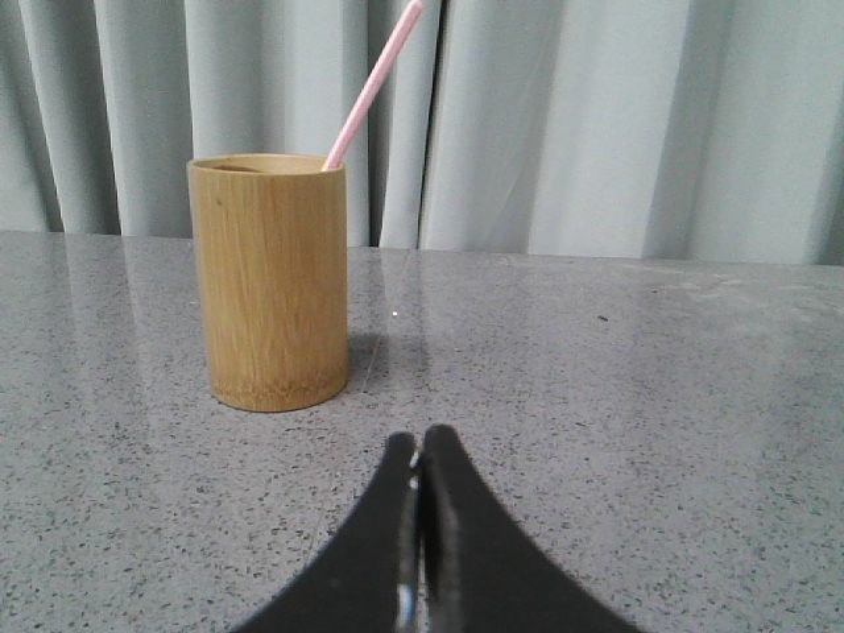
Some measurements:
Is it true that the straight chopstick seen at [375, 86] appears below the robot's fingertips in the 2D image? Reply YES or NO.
NO
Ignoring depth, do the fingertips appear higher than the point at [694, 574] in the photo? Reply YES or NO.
YES
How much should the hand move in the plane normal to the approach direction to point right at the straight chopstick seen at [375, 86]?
left by 2.8 centimetres, up by 5.6 centimetres
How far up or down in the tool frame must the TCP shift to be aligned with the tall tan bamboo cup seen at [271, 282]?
down by 3.4 centimetres
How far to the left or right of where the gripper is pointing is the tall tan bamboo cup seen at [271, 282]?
left by 7.8 centimetres
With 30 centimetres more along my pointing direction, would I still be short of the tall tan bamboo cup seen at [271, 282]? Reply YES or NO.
NO
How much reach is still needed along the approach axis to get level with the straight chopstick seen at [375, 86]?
27.0 centimetres
